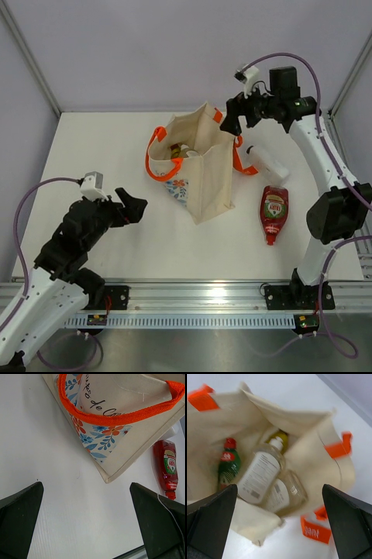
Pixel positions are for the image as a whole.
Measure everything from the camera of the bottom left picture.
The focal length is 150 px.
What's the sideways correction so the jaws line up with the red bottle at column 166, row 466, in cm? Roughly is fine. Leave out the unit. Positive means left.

-25

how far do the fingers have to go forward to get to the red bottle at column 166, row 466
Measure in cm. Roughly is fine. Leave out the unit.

24

